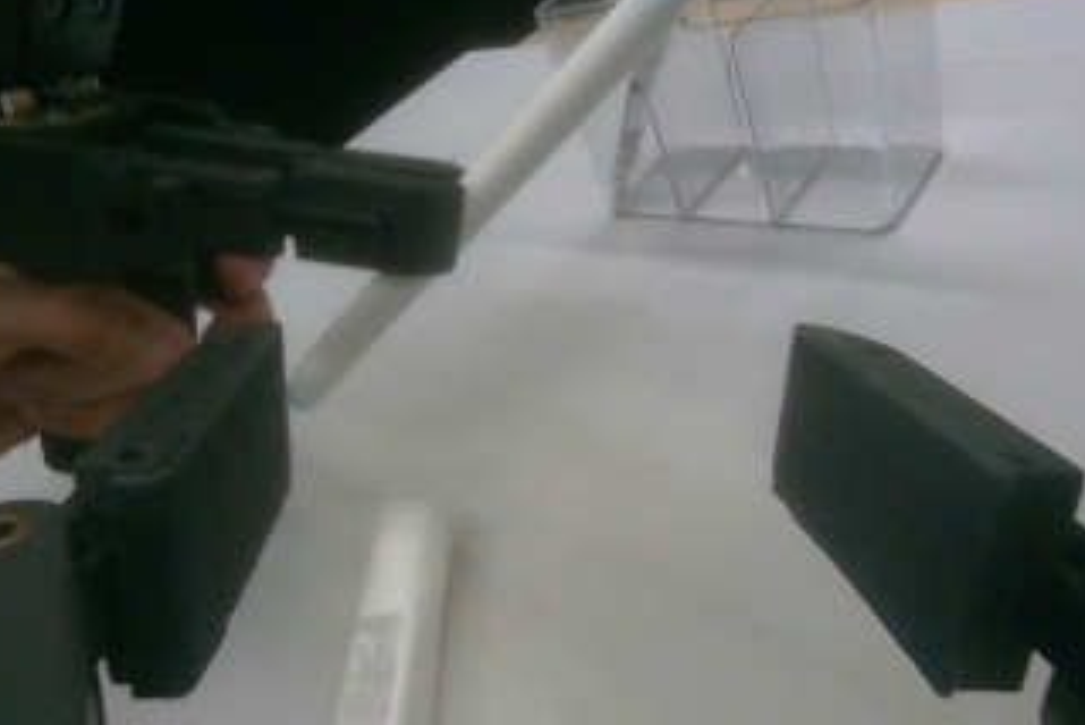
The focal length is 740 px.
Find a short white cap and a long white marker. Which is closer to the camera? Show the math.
Short white cap: at (413, 525), depth: about 21.8 cm
Long white marker: at (545, 114), depth: about 17.5 cm
Comparison: 17.5 < 21.8
Closer to the camera: long white marker
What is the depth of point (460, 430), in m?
0.280
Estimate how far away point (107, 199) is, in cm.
15.6
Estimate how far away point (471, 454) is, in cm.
26.7
